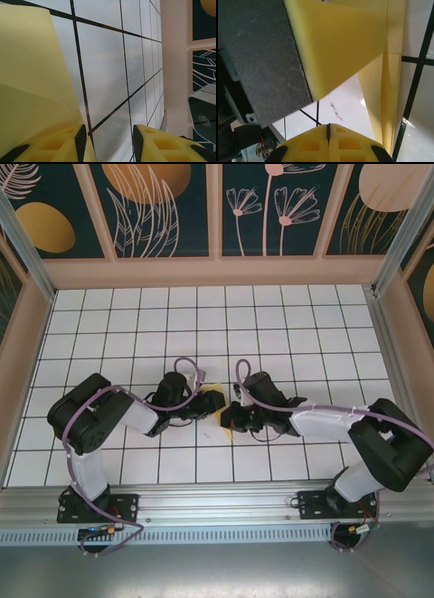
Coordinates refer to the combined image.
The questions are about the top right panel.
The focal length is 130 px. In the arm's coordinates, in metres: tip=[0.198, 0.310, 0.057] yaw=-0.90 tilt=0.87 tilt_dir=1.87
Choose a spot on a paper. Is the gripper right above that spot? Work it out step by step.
Paper: pixel (391, 77)
Spot straight below the gripper: (366, 112)
Offset right in the image ≈ 0.022 m
Offset up in the image ≈ 0.035 m
Image right, in the arm's axes = (cos(yaw), sin(yaw)) = (cos(-0.90), sin(-0.90)) = (0.622, -0.783)
Image up, in the arm's axes = (-sin(yaw), cos(yaw)) = (0.783, 0.622)
Move = offset right × image right + offset up × image up = 0.022 × (0.622, -0.783) + 0.035 × (0.783, 0.622) = (0.041, 0.005) m
New position = tip + move = (0.198, 0.310) + (0.041, 0.005) = (0.239, 0.315) m
Distance to move = √(0.041² + 0.005²) = 0.041 m
Lined up (within 0.02 m)? 0.041 ≥ 0.02, so no
